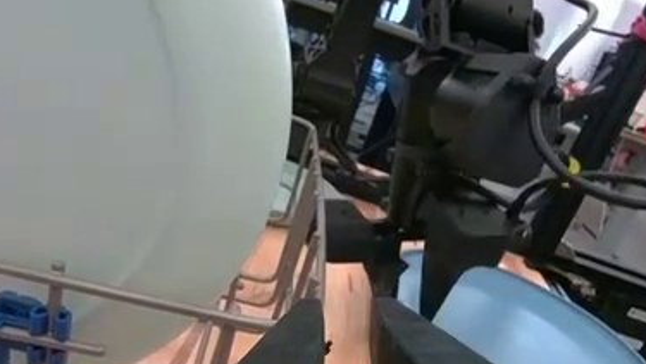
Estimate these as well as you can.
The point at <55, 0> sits 6.0in from the camera.
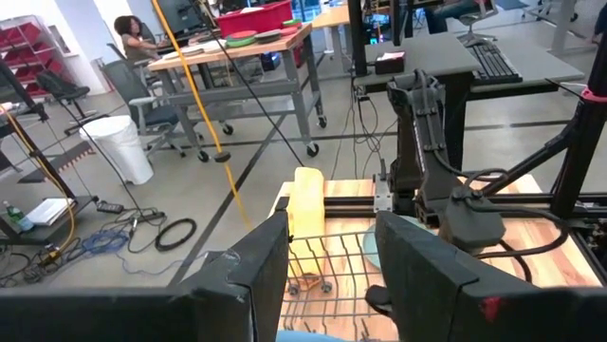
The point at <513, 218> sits 31.1in from the camera.
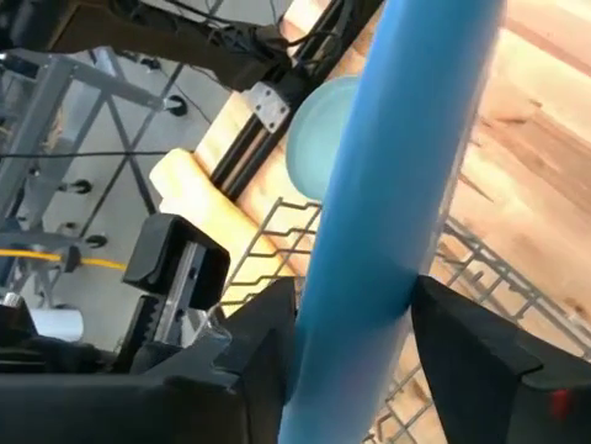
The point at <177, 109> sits 101.3in from the camera.
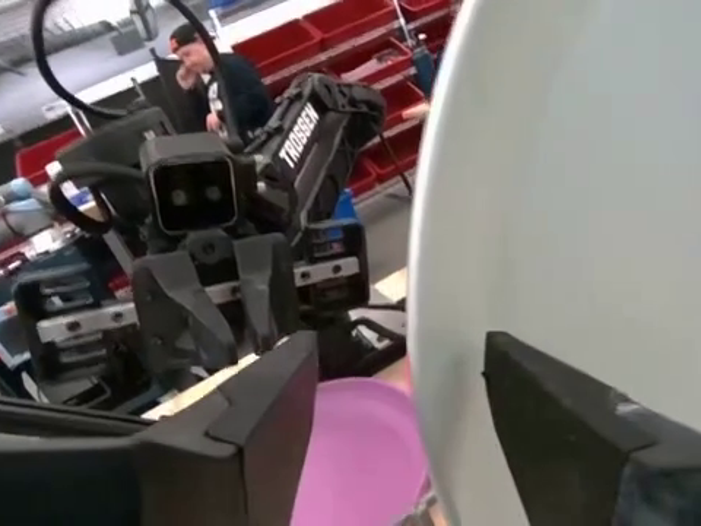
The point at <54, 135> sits 142.5in from the camera.
